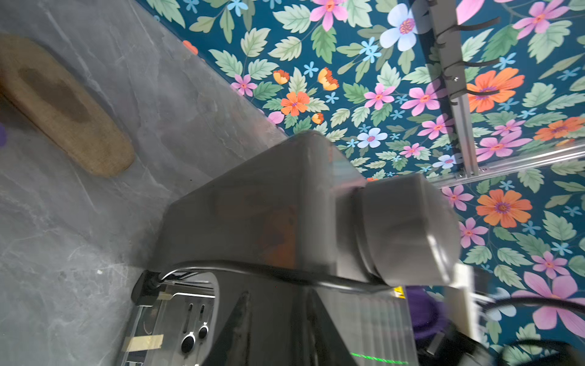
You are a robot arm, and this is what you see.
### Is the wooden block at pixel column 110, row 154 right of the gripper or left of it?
It's left for the wooden block at pixel column 110, row 154.

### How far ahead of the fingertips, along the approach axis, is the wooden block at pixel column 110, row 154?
17.7 centimeters ahead.

